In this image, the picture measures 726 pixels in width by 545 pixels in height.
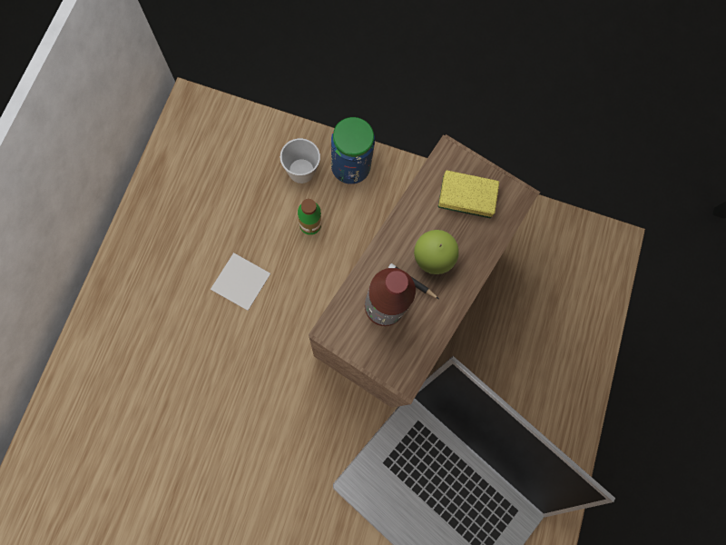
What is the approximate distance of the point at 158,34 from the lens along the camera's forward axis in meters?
2.288

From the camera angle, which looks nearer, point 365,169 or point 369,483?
point 369,483

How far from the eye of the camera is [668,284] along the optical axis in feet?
7.097

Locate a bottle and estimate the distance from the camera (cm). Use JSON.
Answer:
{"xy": [309, 217], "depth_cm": 121.4}

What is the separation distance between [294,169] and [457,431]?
26.13 inches

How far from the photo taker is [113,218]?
129.2 centimetres

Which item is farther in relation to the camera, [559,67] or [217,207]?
[559,67]

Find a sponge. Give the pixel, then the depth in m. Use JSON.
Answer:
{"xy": [468, 194], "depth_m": 0.994}

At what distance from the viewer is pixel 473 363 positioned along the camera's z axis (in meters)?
1.260

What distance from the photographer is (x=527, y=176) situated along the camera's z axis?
223.3 centimetres

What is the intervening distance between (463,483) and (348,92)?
1572 millimetres

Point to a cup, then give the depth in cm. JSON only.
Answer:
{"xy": [300, 160], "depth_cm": 134.3}

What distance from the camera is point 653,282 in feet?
7.092

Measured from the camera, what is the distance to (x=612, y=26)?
2.410m

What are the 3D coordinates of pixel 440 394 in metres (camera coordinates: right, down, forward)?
(0.148, 0.234, 1.141)

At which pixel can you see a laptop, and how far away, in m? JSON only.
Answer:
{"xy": [462, 470], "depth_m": 1.196}

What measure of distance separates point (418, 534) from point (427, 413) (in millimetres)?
230

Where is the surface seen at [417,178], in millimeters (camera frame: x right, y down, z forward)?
(94, -161, 1023)

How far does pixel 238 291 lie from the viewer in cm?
126.5

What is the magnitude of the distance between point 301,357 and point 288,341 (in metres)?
0.043

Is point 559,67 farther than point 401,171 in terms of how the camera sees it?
Yes
